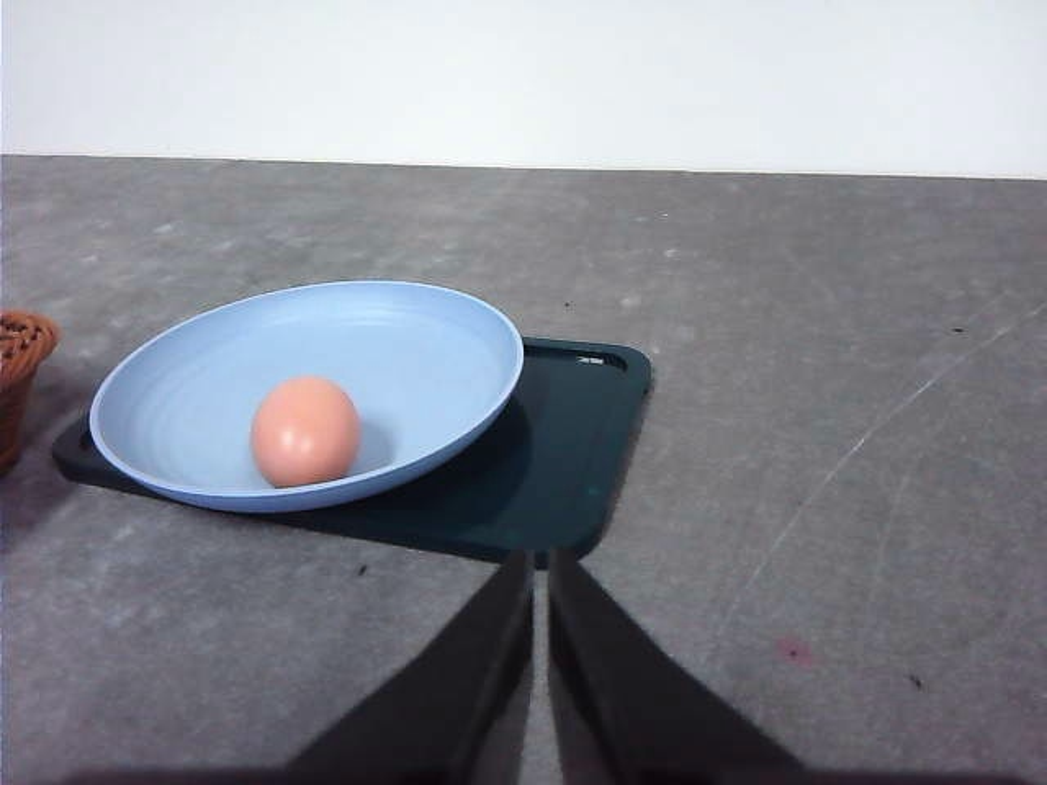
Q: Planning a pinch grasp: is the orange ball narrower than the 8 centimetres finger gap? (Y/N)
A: Y.
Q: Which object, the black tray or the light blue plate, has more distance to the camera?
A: The light blue plate, by depth.
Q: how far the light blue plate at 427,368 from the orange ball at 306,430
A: About 10.8 centimetres apart.
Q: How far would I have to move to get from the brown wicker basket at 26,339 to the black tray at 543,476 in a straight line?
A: Straight line: 23.8 centimetres.
